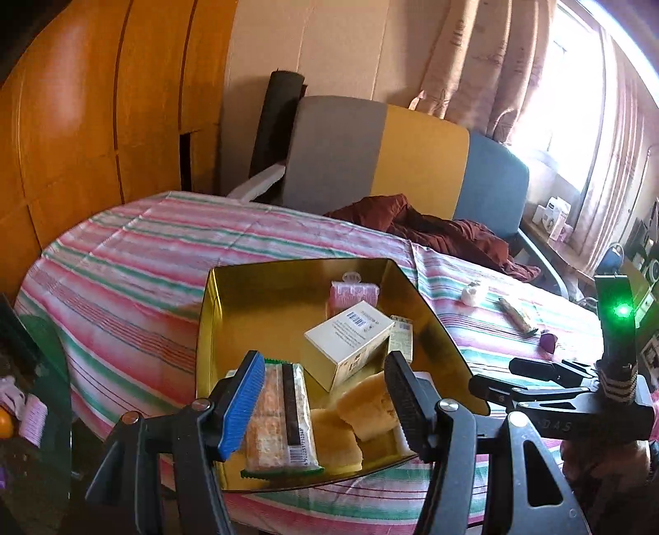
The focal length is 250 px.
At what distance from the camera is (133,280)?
0.34 m

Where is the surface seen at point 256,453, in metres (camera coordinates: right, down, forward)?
(-0.047, 0.115, 0.145)

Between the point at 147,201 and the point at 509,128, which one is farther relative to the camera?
the point at 509,128

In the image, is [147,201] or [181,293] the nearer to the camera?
[181,293]

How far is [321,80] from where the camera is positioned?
0.94m

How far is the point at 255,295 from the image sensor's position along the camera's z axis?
359mm

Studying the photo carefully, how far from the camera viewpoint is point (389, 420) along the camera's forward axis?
0.605 feet

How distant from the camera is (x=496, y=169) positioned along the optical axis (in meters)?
0.84

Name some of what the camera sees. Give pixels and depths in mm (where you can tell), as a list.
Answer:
- snack pack [276, 416]: 172 mm
- cream box [348, 342]: 249 mm
- gold tray [214, 313]
- pink roller [354, 292]: 341 mm
- low glass side table [40, 392]
- yellow sponge [367, 408]: 178 mm

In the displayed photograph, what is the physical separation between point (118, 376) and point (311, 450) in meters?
0.25

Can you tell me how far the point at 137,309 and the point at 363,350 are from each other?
322mm

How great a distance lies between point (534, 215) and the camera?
110.9cm

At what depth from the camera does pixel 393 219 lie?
672 mm

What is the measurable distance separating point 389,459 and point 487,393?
0.12 meters

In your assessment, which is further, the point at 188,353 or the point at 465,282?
the point at 465,282

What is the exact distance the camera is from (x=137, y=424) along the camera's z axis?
0.06 m

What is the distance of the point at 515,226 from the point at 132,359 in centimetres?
137.9

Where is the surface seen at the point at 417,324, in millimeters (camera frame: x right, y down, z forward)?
(128, 51, 330)
